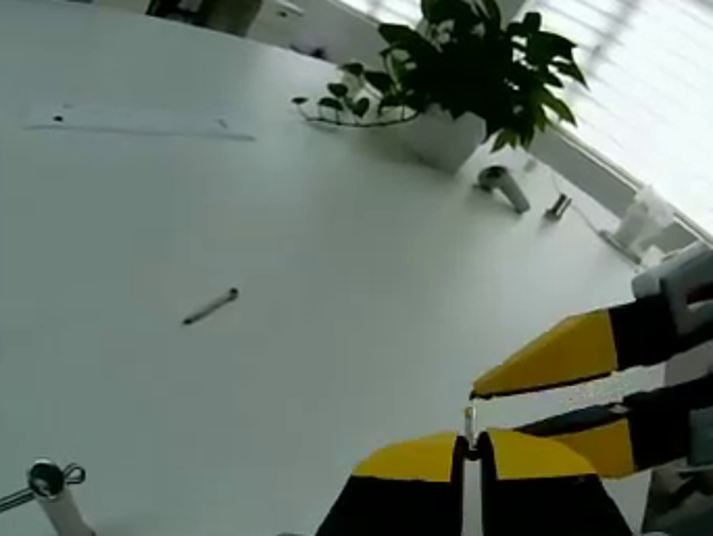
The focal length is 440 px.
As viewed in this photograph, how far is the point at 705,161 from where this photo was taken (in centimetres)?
173.2

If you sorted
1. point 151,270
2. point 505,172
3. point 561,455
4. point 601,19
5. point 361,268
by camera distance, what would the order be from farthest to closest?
point 601,19 > point 505,172 > point 361,268 > point 151,270 > point 561,455

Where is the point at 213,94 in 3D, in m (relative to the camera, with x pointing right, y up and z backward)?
(-0.221, 0.244, -0.593)

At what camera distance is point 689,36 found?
64.84 inches

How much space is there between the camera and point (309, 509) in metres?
0.195

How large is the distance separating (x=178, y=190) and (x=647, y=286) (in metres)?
0.362

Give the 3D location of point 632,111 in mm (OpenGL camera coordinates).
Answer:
(1460, 854, -1939)

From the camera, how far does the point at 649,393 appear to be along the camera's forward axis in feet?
0.380

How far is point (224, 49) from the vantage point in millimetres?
847

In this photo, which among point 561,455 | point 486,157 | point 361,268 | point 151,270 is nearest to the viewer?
point 561,455

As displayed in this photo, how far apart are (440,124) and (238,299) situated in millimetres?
583

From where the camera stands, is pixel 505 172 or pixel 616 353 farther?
pixel 505 172

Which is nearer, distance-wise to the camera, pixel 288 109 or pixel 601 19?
pixel 288 109

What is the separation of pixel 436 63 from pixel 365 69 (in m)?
0.142

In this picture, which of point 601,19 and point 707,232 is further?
point 601,19

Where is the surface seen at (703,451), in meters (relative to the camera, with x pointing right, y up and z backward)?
(0.108, -0.064, -0.102)

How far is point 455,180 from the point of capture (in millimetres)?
816

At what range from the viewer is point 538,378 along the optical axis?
0.401 ft

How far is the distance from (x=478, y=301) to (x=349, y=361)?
20.4 centimetres

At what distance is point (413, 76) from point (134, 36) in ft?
1.738

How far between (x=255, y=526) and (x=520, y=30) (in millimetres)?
849

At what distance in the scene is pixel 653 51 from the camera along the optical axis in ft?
5.898

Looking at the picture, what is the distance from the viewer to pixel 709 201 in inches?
69.09
